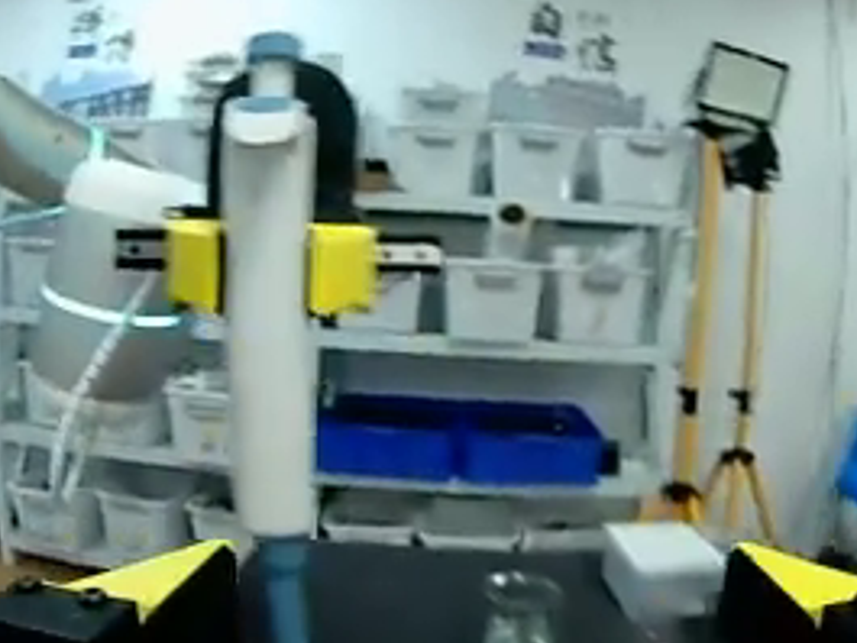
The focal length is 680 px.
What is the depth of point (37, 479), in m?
2.171
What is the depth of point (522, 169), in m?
2.033
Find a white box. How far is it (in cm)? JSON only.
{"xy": [489, 292], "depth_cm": 190.9}
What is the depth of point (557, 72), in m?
2.506
